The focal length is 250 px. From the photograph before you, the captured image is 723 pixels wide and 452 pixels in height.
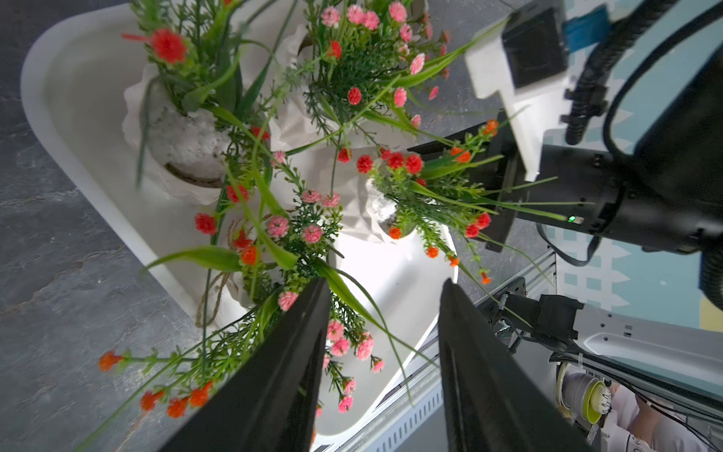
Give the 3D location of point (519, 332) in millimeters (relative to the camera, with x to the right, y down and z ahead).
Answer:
(342, 228, 545)

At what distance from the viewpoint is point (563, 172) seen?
0.17 m

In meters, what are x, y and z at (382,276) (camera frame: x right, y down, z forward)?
(0.029, 0.076, 0.360)

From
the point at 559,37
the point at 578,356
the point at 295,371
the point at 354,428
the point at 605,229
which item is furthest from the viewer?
the point at 578,356

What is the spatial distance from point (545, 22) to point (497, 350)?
0.440ft

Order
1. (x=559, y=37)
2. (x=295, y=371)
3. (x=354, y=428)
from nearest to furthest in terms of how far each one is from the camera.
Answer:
(x=295, y=371) → (x=559, y=37) → (x=354, y=428)

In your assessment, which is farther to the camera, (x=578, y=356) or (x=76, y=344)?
(x=578, y=356)

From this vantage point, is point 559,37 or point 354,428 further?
point 354,428

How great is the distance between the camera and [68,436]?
0.19 meters

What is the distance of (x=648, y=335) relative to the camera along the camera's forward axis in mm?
356

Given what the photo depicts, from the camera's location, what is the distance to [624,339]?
0.37 m

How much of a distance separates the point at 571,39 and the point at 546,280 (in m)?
0.73

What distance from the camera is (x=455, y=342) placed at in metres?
0.08

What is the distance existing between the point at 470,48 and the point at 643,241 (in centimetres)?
14.1

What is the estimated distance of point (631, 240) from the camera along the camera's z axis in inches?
5.80

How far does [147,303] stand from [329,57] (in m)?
0.24

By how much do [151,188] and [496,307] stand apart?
584 mm

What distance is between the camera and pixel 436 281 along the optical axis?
0.39 meters

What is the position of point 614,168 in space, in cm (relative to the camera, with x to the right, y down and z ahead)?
(16.6, -3.1, 16.5)

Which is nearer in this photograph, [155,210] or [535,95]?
[535,95]

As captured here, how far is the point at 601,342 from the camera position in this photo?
1.285ft

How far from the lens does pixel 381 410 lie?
391 mm
